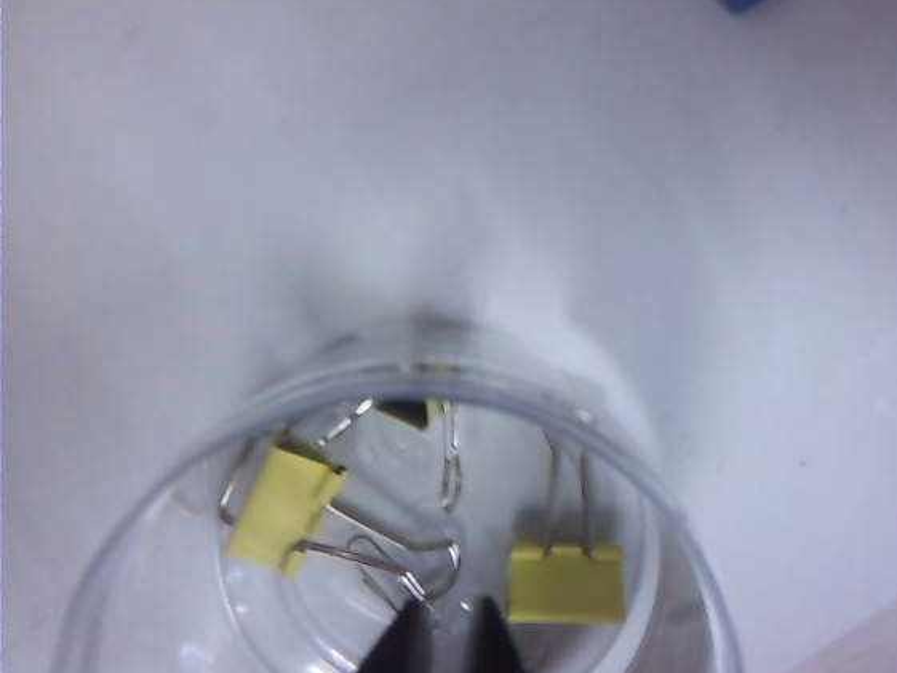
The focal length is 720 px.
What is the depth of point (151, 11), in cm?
14.9
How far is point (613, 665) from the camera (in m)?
0.174
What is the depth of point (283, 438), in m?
0.159
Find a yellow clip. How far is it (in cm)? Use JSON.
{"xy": [293, 488], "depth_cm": 15.4}
